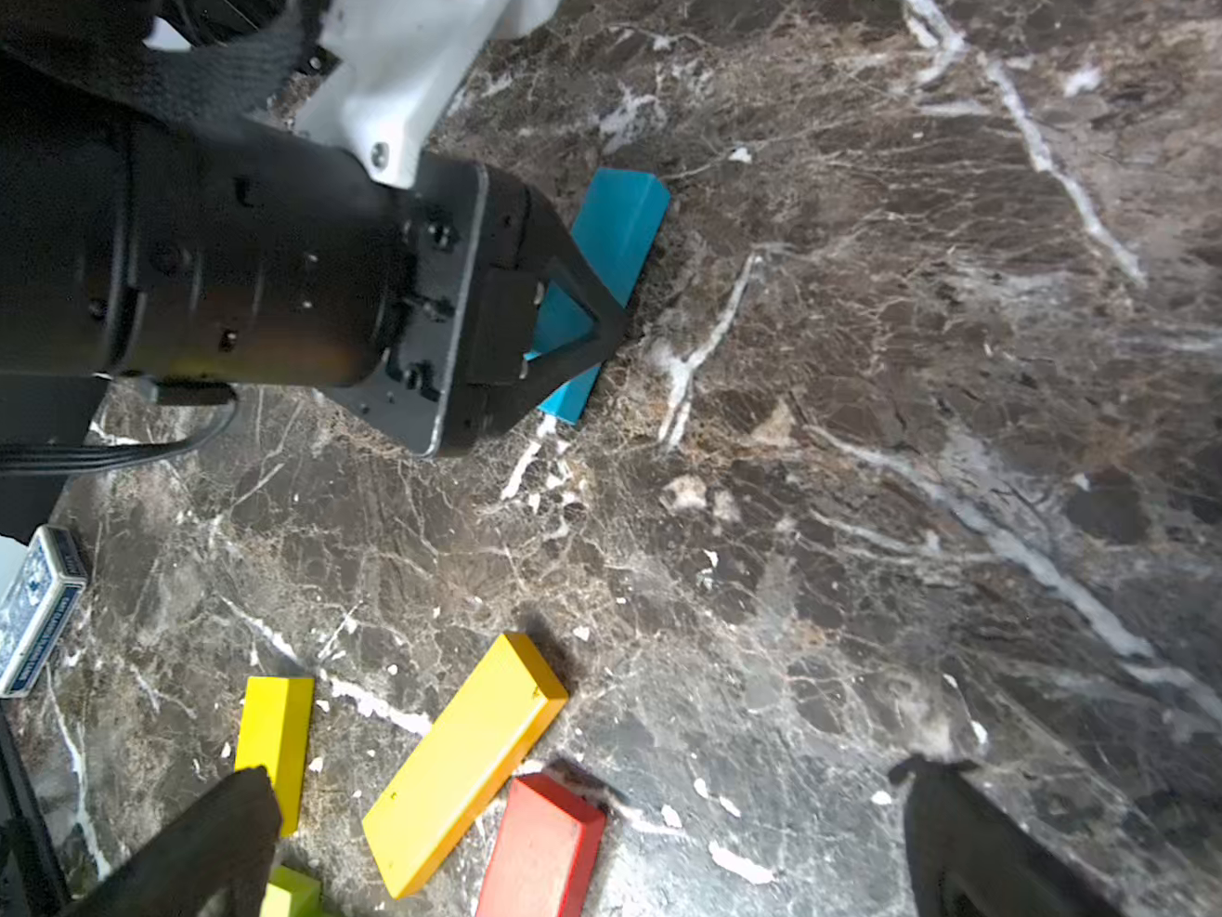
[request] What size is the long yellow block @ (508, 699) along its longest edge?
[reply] Somewhere around 9.4 cm.
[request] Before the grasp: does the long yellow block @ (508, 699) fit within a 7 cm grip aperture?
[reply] yes
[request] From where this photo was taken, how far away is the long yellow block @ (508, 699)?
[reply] Roughly 21.4 cm.
